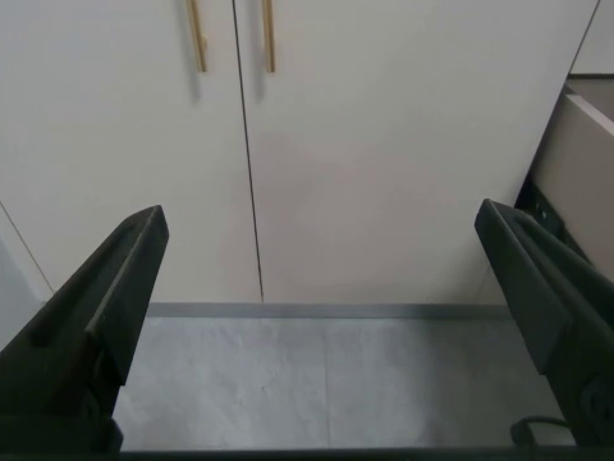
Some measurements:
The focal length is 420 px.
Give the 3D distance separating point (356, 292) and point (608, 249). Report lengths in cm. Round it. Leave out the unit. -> 39
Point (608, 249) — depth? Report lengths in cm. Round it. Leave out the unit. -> 45
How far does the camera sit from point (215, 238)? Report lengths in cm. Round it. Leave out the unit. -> 66
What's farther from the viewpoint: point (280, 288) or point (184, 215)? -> point (280, 288)
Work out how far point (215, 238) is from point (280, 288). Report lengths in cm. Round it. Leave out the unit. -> 16
